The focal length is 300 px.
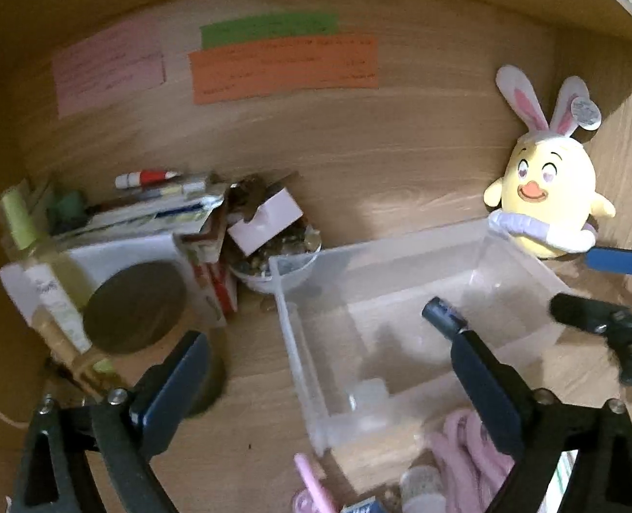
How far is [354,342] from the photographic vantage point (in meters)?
0.28

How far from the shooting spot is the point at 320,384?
0.25 meters

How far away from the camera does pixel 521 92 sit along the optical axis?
294mm

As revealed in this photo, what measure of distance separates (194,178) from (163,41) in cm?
16.2

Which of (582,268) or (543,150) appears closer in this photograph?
(543,150)

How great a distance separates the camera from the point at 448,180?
0.40m

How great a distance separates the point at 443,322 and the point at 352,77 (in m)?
0.28

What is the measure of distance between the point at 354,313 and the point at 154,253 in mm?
209

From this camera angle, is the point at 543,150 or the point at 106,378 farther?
the point at 543,150

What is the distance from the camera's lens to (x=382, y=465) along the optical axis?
7.27 inches

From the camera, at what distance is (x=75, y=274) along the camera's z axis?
188 millimetres

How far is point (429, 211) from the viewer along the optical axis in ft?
1.38

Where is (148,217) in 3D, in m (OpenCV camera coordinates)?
(-0.148, -0.033, 0.233)

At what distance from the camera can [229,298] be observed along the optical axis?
0.978 ft

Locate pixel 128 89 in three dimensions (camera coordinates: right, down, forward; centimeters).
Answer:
(-20.9, -18.1, 24.2)

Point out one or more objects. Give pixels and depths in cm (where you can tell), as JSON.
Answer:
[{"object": "yellow bunny plush", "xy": [548, 200], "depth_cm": 29.1}, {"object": "bottle", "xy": [47, 275]}, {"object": "small clear block", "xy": [370, 392]}, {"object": "brown round lid", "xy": [135, 305], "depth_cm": 18.2}, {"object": "black cap", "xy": [443, 317], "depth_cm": 26.7}, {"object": "pink pen", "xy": [317, 485], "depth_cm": 16.0}]

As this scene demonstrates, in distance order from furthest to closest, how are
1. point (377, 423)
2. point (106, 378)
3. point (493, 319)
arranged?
point (493, 319), point (106, 378), point (377, 423)

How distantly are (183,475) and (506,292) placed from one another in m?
0.38
